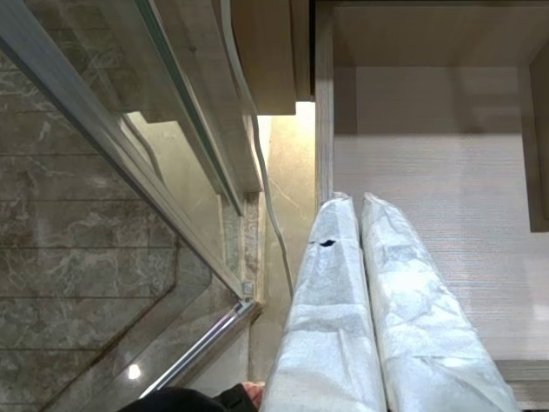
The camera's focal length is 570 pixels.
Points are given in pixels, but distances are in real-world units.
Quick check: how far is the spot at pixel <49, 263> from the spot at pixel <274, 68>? 0.451 m
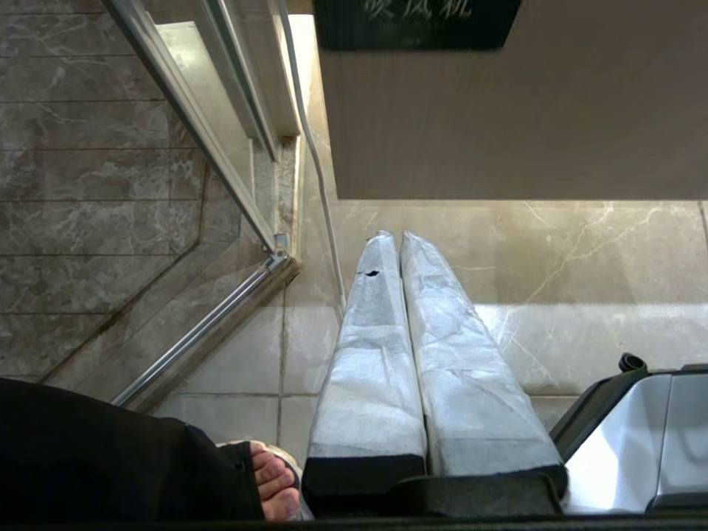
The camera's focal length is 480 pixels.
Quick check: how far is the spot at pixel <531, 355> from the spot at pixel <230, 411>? 0.354 m
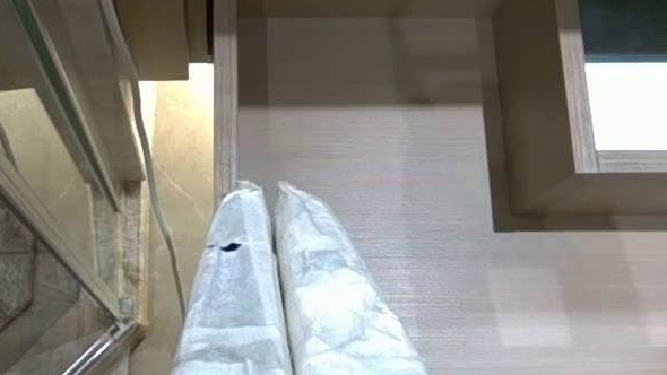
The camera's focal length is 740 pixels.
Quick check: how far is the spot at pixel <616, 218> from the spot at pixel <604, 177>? 0.113 m
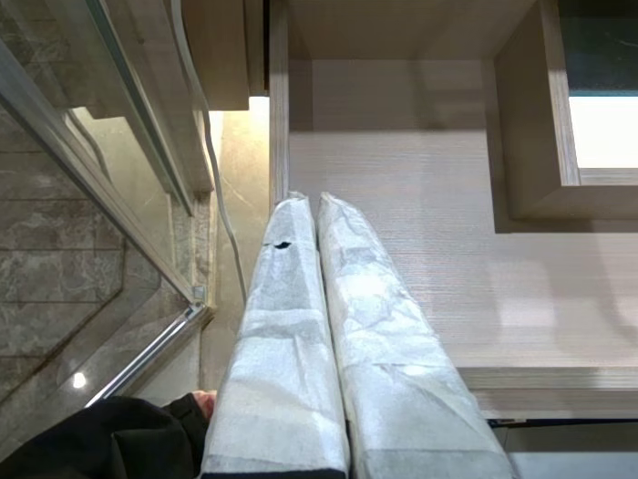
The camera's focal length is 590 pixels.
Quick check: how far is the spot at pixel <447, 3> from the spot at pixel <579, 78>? 0.208 m
